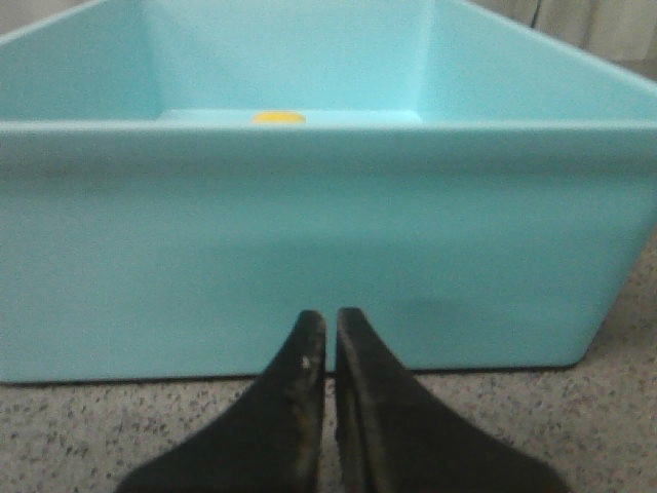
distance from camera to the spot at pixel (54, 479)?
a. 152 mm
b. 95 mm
a
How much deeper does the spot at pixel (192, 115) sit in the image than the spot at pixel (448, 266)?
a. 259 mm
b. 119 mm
a
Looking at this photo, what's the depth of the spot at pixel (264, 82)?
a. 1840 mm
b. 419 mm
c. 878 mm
b
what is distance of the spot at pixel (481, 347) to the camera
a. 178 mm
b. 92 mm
a
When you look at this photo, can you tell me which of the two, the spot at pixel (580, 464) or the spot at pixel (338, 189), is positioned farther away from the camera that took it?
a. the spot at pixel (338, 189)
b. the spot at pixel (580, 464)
b
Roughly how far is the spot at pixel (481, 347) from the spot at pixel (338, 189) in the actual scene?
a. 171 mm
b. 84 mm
b
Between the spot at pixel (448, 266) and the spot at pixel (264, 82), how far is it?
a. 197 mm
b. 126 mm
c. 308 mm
c
